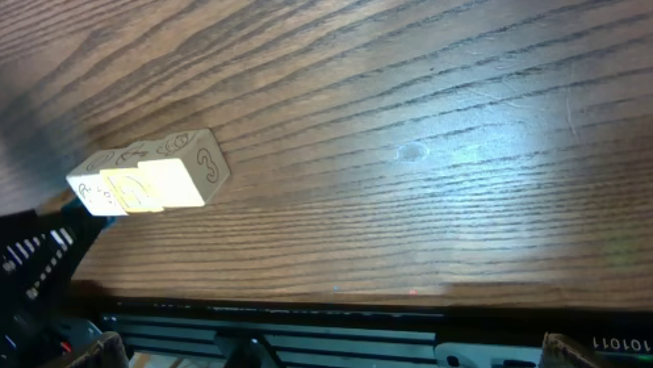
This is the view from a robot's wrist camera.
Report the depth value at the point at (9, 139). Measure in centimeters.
29.5 cm

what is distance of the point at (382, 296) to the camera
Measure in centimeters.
26.8 cm

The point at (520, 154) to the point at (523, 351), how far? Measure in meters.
0.114 m

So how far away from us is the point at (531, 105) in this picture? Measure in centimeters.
16.8 cm

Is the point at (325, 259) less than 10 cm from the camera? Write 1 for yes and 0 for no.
0

